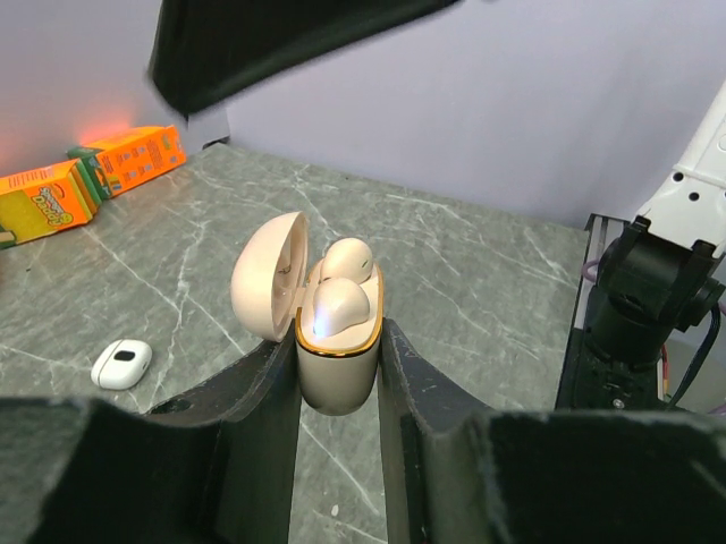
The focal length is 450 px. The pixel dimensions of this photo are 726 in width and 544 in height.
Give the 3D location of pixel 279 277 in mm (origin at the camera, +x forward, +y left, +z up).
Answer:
(116, 21, -1)

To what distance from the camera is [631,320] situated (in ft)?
1.319

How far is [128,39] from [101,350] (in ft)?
1.733

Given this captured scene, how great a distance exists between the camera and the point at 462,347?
464 millimetres

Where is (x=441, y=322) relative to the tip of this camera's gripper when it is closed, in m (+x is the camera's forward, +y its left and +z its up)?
(0.344, -0.095, -0.035)

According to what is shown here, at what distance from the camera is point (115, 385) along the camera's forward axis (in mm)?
406

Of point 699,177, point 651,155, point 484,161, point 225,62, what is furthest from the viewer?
point 484,161

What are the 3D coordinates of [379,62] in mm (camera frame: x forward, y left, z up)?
(701, -28, 337)

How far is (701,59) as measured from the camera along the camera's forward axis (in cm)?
52.1

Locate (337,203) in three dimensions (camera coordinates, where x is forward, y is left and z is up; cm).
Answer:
(70.4, 3.8, 11.3)

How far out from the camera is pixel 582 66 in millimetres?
577

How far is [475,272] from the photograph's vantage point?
0.565 m

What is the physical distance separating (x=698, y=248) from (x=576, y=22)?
0.373 m

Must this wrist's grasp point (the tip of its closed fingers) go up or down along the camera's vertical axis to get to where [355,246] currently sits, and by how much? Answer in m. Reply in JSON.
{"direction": "up", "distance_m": 0.026}

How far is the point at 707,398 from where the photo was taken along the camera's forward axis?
413mm

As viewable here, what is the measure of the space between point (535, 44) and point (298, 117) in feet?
1.390

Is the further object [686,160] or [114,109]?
[114,109]

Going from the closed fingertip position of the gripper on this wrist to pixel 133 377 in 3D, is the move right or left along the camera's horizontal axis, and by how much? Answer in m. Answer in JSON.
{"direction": "left", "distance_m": 0.207}

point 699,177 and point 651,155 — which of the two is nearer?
point 699,177

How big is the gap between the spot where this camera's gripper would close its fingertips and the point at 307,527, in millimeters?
243

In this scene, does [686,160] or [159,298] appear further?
[159,298]

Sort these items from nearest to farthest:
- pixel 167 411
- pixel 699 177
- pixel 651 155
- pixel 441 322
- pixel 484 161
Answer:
pixel 167 411 → pixel 699 177 → pixel 441 322 → pixel 651 155 → pixel 484 161

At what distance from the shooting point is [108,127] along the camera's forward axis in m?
0.728

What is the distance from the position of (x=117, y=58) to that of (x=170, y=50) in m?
0.744

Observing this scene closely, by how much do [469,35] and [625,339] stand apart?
45.8 centimetres

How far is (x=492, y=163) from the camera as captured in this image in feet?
2.313

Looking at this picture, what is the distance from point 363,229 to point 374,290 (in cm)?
51.9
